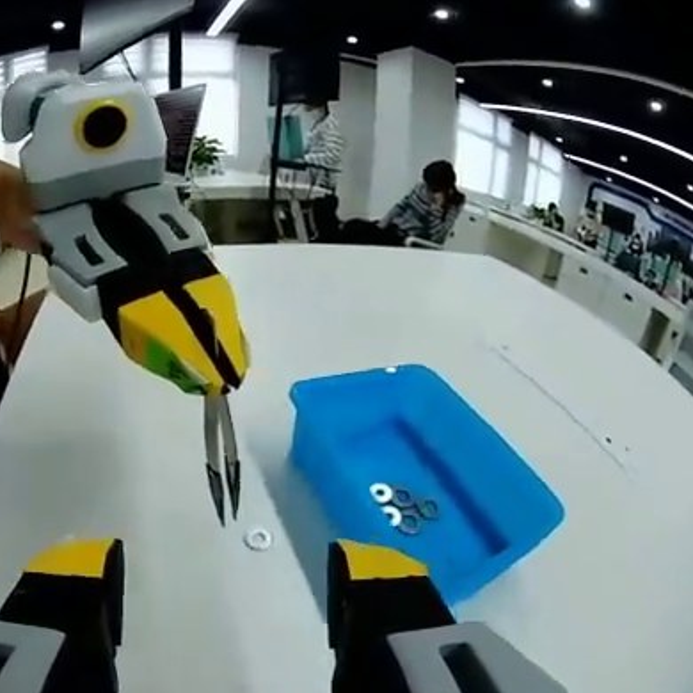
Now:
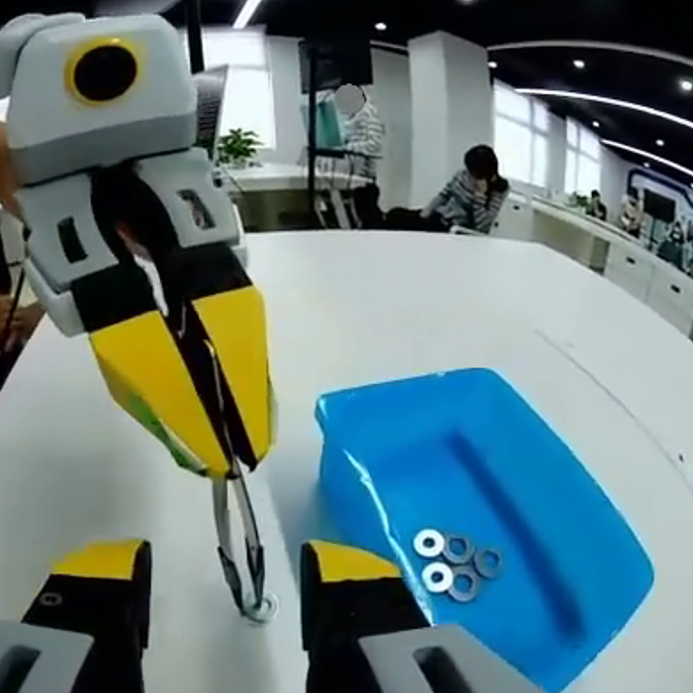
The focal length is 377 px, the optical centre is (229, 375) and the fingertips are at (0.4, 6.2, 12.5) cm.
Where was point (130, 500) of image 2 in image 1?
[118, 473]
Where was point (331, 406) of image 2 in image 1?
[301, 390]
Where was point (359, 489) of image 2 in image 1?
[325, 453]
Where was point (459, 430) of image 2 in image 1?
[402, 414]
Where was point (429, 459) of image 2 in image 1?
[379, 434]
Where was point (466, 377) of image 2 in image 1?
[408, 373]
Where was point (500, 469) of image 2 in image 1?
[437, 444]
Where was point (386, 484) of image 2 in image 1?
[345, 451]
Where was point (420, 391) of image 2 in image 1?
[371, 383]
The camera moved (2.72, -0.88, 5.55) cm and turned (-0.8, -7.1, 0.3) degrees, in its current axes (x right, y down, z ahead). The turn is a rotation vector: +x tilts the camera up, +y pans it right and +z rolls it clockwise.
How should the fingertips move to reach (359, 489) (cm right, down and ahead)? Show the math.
Match in image 1: (325, 453)
Lens distortion: too large to triangulate
Estimated depth ~ 14.3 cm
Right of the camera ~ 5.3 cm
Down from the camera ~ 4.7 cm
Offset = (right, down, depth) - fingertips = (5.3, 4.7, 14.3) - (0.4, 6.2, 12.5) = (4.9, -1.5, 1.8) cm
Between the fingers? no
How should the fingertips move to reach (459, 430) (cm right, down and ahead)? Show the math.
Match in image 1: (402, 414)
Lens distortion: too large to triangulate
Estimated depth ~ 20.2 cm
Right of the camera ~ 14.4 cm
Down from the camera ~ 3.5 cm
Offset = (right, down, depth) - fingertips = (14.4, 3.5, 20.2) - (0.4, 6.2, 12.5) = (14.0, -2.7, 7.7) cm
Between the fingers? no
